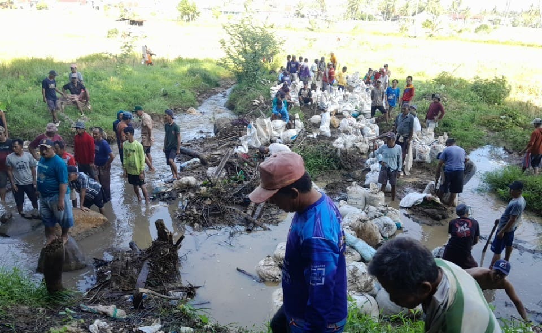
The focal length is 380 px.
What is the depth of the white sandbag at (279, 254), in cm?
535.5
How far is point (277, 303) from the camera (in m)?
4.379
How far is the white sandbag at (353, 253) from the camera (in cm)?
511.3
